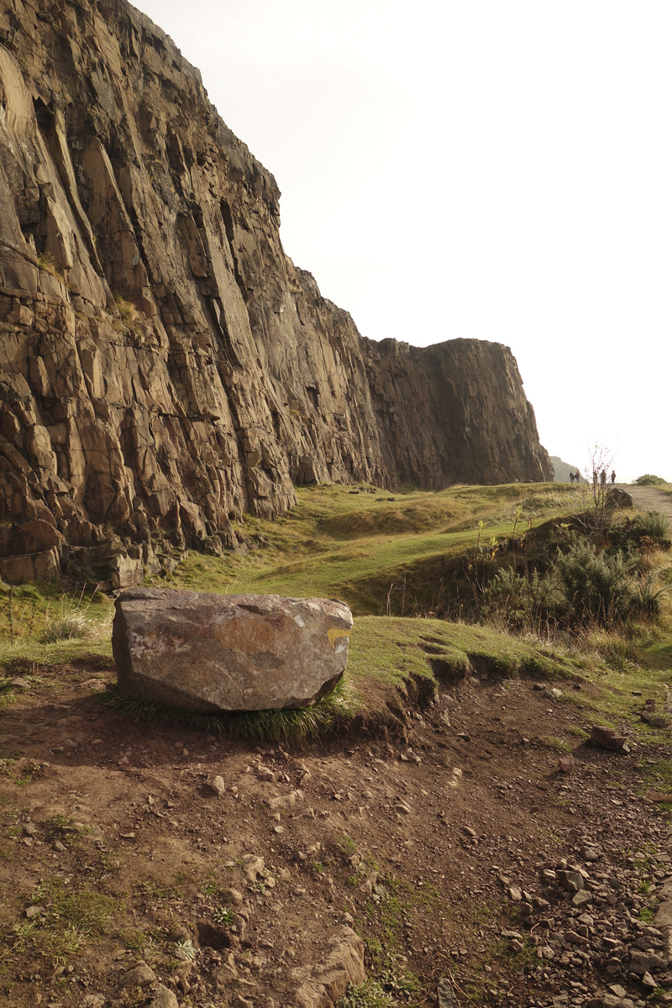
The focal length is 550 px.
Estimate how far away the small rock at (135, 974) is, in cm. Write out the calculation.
Edge pixels: (121, 986), (148, 965)
True size ≈ 16.8 cm
Apparent size = sqrt((148 - 121)^2 + (986 - 965)^2) = 34 px
Distance from the camera = focal length * true size / apparent size = 550 * 16.8 / 34 = 271.8 cm
